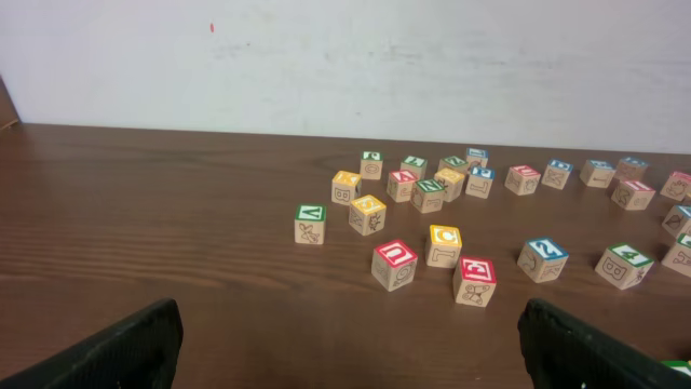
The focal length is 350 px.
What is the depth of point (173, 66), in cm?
56.2
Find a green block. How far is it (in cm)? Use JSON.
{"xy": [310, 212], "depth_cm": 37.0}
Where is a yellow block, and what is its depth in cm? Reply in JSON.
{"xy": [445, 236], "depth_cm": 34.9}
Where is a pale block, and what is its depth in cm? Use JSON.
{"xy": [624, 265], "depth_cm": 33.4}
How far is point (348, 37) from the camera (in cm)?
54.0
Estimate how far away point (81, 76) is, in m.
0.569
